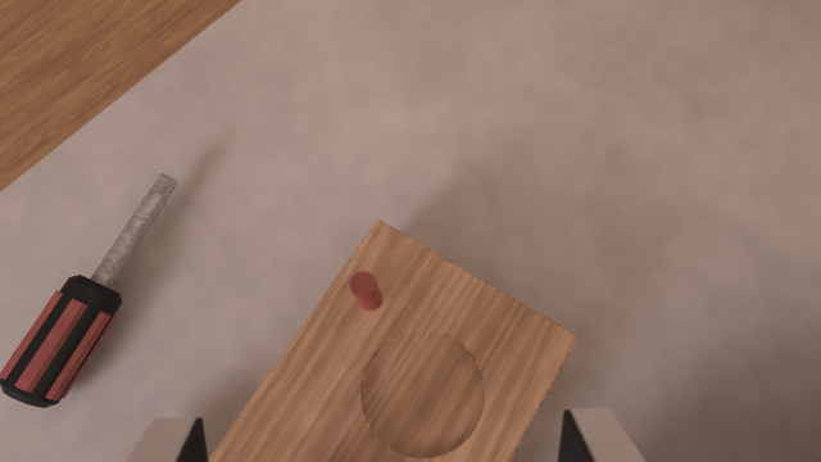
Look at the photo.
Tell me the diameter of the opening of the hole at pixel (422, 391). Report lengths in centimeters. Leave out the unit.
4.6
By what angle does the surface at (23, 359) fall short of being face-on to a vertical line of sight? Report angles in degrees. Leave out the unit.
8
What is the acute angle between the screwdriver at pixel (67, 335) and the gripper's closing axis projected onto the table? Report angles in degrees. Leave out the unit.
64
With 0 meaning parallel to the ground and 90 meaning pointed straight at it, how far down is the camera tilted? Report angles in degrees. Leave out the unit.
68
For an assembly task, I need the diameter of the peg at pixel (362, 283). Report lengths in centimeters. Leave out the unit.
0.9
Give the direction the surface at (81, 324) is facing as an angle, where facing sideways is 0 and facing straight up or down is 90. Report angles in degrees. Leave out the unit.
37
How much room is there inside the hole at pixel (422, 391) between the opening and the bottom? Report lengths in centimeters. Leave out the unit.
0.3
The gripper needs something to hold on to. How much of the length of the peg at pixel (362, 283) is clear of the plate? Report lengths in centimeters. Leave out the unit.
2.2
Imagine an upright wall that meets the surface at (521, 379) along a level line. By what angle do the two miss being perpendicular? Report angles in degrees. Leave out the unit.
0
